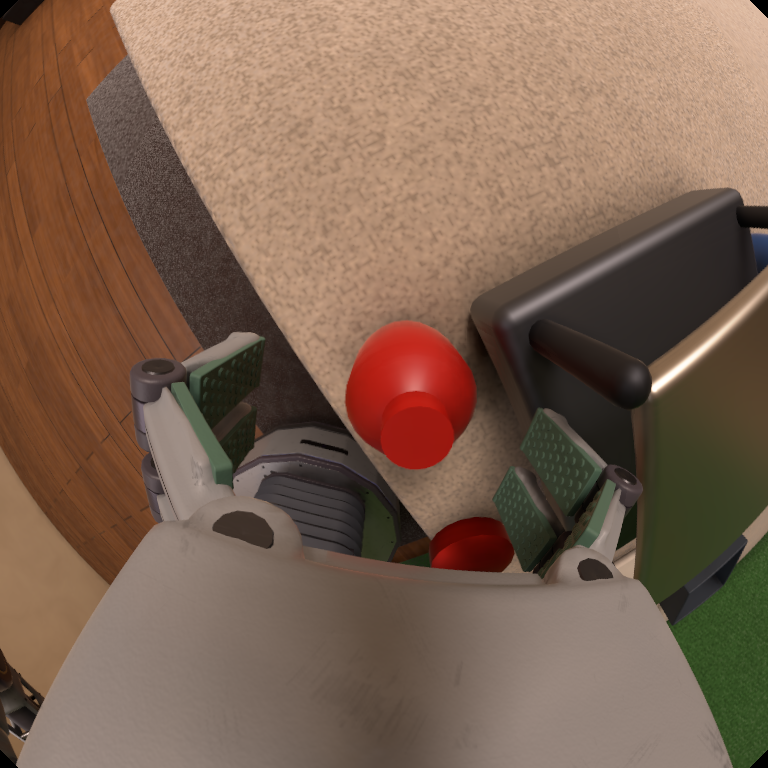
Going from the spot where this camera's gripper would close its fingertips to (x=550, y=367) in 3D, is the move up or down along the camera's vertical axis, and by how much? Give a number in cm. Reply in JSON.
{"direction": "up", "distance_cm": 2.7}

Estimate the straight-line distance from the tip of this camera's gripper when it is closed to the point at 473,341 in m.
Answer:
0.098

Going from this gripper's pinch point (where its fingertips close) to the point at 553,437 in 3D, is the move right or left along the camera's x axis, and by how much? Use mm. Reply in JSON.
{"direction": "right", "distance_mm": 60}

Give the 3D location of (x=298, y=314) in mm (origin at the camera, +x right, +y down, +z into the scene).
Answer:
(-53, -43, 192)

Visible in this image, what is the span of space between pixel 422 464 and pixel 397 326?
7.6 centimetres

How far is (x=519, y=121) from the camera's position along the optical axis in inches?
5.61

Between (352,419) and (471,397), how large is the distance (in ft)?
0.184

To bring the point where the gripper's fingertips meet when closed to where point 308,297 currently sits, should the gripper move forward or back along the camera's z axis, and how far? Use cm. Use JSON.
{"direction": "forward", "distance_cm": 6.0}

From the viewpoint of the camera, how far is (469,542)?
22.9 cm

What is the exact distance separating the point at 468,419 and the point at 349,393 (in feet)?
0.185

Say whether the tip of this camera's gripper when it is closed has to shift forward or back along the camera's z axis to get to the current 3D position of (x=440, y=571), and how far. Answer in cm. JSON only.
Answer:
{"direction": "back", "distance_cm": 8.6}

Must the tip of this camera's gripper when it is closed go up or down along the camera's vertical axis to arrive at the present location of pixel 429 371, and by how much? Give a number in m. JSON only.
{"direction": "up", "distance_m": 0.024}

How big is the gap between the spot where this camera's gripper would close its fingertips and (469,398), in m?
0.038

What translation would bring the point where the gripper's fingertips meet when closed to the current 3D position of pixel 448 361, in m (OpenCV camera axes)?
(0.024, -0.028, 0.008)

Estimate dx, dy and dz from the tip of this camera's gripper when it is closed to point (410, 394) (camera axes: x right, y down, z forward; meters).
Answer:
(0.007, -0.014, -0.002)

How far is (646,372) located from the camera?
69mm

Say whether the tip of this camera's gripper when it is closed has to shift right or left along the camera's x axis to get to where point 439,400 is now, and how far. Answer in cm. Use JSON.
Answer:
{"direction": "right", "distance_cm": 1.9}

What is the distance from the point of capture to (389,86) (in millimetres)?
137

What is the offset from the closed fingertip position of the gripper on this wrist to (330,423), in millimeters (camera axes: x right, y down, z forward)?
(-180, 112, 911)

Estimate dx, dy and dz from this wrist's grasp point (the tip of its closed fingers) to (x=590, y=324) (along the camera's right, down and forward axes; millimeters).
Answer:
(97, -47, 3)
